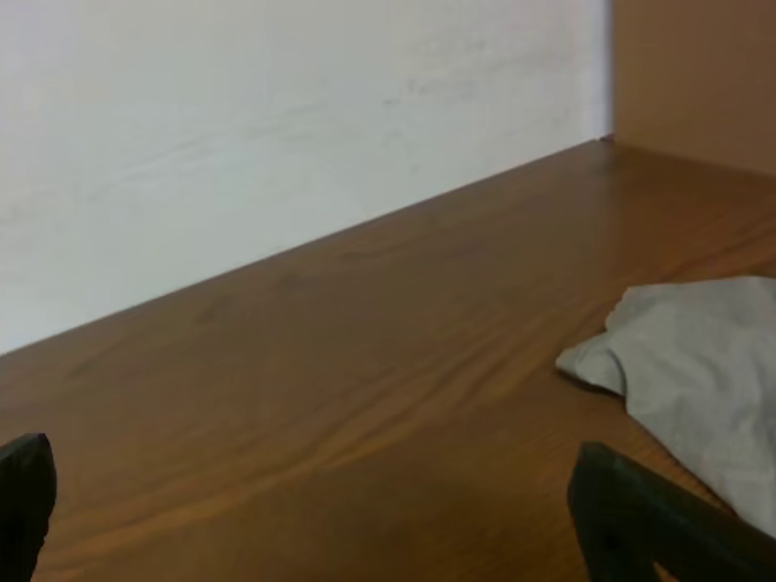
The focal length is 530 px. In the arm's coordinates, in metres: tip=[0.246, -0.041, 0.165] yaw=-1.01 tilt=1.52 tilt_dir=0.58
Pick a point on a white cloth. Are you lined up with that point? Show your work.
White cloth: at (713, 353)
Going straight down, the gripper lands: below the image
Error right in the image ≈ 0.183 m
Error up in the image ≈ 0.173 m
Image right, in the arm's axes = (cos(yaw), sin(yaw)) = (cos(-1.01), sin(-1.01)) = (0.532, -0.847)
Image up, in the arm's axes = (-sin(yaw), cos(yaw)) = (0.847, 0.532)
Move = error right × image right + error up × image up = 0.183 × (0.532, -0.847) + 0.173 × (0.847, 0.532) = (0.244, -0.063) m
New position = tip + move = (0.246, -0.041) + (0.244, -0.063) = (0.490, -0.104) m
Length of the move = √(0.244² + (-0.063)²) = 0.252 m
Lined up (within 0.02 m)? 0.252 ≥ 0.02, so no
